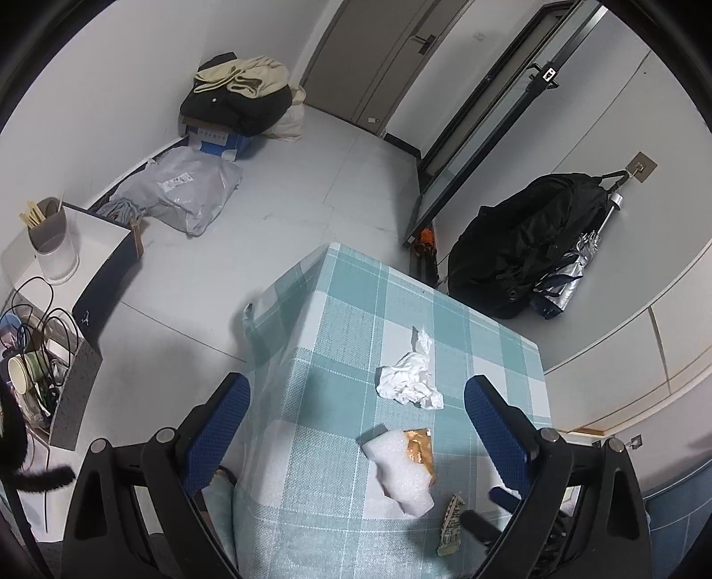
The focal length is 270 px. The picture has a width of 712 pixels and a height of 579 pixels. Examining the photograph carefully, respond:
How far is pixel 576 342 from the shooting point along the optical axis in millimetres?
418

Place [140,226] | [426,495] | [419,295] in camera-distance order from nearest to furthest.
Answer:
[426,495] < [419,295] < [140,226]

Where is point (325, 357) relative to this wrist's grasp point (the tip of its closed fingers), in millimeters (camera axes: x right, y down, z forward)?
(-27, 16, 124)

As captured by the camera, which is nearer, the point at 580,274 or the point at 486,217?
the point at 580,274

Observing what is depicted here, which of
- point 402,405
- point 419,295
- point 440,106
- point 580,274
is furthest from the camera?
point 440,106

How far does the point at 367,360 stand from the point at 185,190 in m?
0.748

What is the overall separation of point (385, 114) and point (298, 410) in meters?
2.427

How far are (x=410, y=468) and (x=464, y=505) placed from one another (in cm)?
9.4

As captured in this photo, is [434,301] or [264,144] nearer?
[434,301]

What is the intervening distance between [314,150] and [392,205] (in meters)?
0.563

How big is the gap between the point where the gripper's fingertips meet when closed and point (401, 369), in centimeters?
15.3

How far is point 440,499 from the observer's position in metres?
0.219

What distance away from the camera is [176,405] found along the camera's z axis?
489 mm

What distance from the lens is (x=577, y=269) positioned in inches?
16.44

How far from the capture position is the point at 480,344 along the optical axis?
0.374m

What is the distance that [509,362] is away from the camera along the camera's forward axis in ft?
1.266

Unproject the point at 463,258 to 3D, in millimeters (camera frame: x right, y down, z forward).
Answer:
(280, -116, 661)

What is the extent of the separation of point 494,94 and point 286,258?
168.1cm

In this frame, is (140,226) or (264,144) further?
(264,144)

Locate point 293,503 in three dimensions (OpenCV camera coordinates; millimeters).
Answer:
(-48, 154, 168)

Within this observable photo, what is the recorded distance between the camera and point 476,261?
1.949ft

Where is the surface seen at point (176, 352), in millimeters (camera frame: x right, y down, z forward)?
(-426, 114, 552)

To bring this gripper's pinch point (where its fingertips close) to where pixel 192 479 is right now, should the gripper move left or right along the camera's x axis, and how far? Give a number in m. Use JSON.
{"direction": "left", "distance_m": 0.047}

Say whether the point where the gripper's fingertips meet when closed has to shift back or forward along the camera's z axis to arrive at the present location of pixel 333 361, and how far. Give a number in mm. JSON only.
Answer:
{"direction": "forward", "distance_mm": 125}

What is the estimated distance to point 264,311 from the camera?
444mm

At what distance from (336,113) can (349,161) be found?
36.57 inches

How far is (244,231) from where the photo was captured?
0.845 meters
